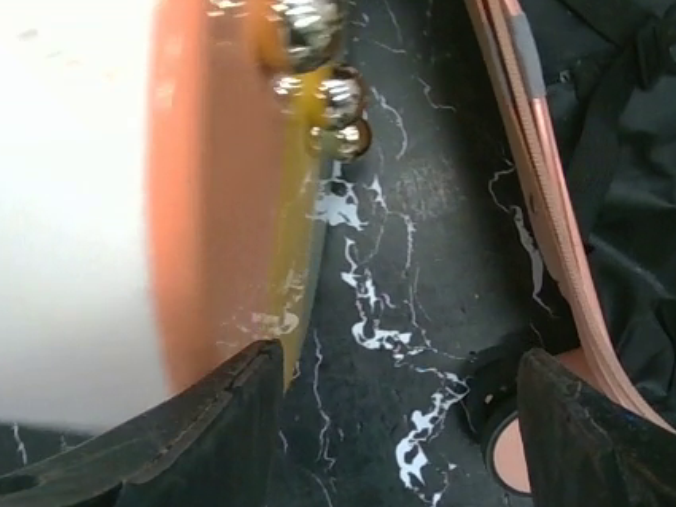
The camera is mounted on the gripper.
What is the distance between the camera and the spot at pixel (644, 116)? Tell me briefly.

It's roughly 35.0 cm from the lens.

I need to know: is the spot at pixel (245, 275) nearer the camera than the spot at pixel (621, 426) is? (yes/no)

No.

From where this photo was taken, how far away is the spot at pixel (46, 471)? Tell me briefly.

8.5 cm, roughly.

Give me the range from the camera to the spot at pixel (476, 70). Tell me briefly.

The depth is 36.4 cm.

